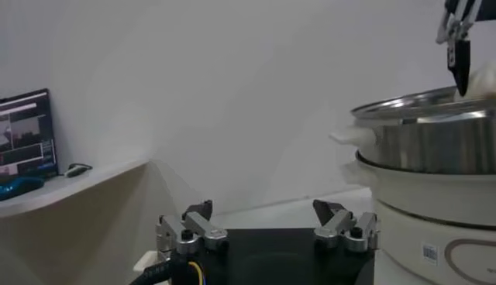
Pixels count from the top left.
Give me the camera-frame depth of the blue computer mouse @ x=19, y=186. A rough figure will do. 46 centimetres
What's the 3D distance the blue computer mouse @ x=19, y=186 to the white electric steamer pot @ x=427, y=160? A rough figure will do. 65 centimetres
